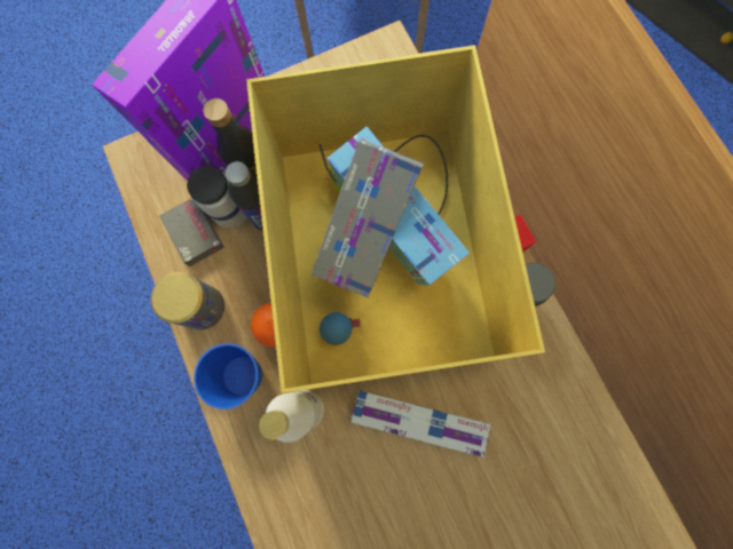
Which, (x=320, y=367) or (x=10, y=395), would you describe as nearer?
(x=320, y=367)

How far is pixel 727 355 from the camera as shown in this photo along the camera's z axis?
772 mm

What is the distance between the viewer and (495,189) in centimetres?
61.1

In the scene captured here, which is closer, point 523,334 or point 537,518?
point 523,334

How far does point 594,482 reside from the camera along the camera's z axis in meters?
0.708

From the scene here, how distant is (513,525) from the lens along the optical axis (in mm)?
698

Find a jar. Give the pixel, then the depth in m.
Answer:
(214, 196), 0.684 m

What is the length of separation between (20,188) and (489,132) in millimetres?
1868

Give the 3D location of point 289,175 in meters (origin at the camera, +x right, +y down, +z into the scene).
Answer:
(-0.134, -0.171, 0.819)

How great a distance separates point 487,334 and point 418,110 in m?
0.371

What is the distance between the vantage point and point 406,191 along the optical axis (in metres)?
0.559

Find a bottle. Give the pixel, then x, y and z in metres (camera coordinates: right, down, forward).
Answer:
(245, 192), at (-0.169, -0.114, 0.662)

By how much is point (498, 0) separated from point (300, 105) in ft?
1.762

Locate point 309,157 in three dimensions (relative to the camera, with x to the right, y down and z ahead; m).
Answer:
(-0.099, -0.205, 0.825)

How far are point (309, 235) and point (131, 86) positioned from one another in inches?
13.34

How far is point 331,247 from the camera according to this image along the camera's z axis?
595mm

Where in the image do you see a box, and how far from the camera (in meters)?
[365,217], 0.577 meters

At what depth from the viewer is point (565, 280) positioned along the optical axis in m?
1.202

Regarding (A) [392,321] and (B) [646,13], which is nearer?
(A) [392,321]

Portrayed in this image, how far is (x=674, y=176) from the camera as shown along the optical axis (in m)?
0.715
